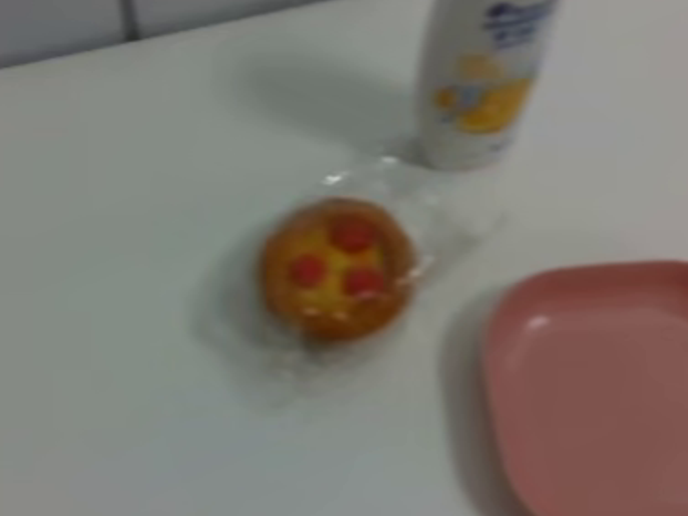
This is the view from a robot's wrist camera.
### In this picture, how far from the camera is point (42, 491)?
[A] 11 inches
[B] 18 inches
[B] 18 inches

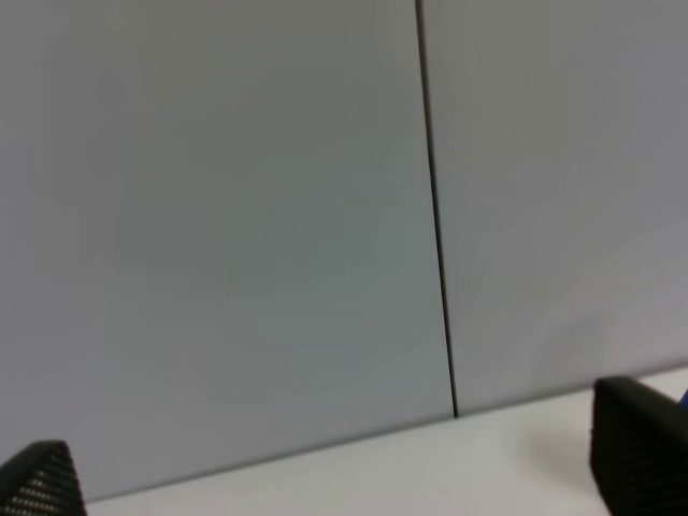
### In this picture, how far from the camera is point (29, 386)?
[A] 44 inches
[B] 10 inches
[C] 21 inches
[C] 21 inches

